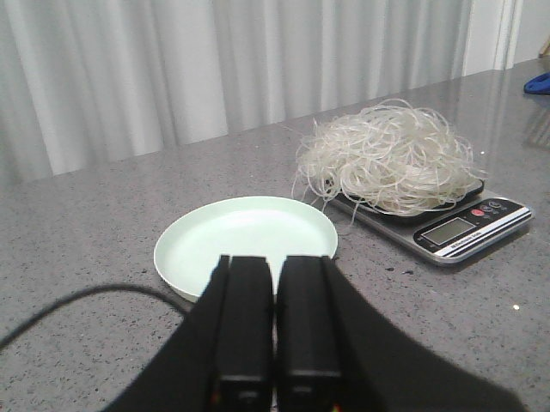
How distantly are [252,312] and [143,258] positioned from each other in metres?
0.393

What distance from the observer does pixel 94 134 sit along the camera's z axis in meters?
0.728

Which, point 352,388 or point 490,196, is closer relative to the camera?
point 352,388

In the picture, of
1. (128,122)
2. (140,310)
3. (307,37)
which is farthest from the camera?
(307,37)

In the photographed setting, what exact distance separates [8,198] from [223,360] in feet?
2.204

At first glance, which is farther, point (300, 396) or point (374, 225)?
point (374, 225)

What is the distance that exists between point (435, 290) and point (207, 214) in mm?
261

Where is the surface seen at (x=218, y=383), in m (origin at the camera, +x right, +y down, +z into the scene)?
(-0.010, 0.034, 0.073)

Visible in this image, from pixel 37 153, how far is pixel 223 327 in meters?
0.718

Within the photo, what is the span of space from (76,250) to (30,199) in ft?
0.641

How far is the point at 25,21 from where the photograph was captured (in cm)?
59.7

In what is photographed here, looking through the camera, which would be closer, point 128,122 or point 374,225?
point 374,225

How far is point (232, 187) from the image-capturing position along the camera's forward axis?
1.960ft

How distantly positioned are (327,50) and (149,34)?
357 mm

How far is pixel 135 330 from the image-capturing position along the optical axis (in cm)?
35.8

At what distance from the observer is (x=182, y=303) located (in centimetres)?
38.4

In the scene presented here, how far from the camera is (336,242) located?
0.416 meters

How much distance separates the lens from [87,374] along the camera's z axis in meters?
0.321

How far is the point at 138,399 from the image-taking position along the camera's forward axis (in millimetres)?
62

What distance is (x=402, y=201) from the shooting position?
44.7 centimetres

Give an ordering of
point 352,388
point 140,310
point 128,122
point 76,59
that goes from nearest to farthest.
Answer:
1. point 352,388
2. point 140,310
3. point 76,59
4. point 128,122

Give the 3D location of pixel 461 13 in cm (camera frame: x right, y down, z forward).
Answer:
(46.2, -43.2, 105.5)

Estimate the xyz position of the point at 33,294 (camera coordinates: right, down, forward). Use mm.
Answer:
(-235, 105, 414)
